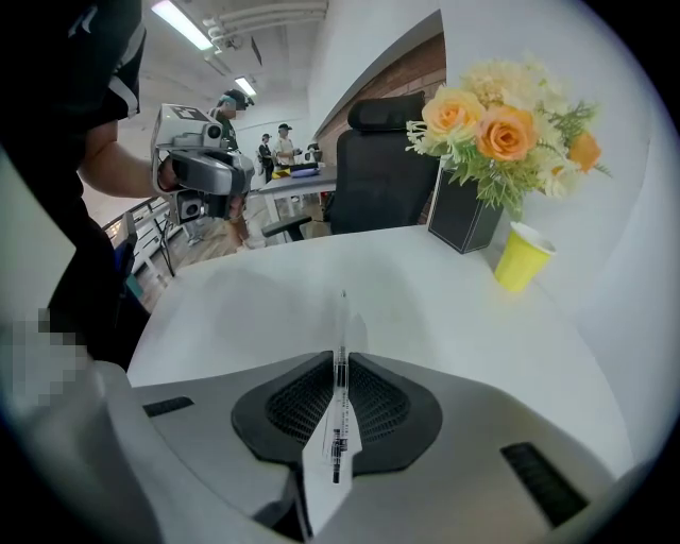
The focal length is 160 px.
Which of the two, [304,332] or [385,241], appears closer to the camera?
[304,332]

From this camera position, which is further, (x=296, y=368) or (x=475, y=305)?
(x=475, y=305)

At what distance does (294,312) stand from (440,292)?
15.4 centimetres

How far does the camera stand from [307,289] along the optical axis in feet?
0.562

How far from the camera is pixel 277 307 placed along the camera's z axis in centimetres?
15.5

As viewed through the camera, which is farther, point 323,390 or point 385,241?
point 385,241

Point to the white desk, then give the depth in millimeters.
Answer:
(265,299), 163 millimeters

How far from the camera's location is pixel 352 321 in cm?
14.2

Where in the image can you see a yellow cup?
(525, 258)

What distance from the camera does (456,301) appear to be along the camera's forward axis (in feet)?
0.486

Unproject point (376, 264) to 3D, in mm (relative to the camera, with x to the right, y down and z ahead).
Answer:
(43, -11, 196)

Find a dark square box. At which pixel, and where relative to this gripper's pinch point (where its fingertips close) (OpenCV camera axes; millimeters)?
[469, 218], offset (181, -127, 73)

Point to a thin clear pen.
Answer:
[342, 367]

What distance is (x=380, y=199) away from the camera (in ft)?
1.727

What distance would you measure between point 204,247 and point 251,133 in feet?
7.969

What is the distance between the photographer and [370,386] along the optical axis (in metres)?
0.076

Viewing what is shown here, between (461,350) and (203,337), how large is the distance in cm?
24.4

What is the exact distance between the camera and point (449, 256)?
200 mm

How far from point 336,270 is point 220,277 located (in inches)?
6.16

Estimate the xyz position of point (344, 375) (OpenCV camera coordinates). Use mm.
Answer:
(2, 70, 98)

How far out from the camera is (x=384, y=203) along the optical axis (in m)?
0.525
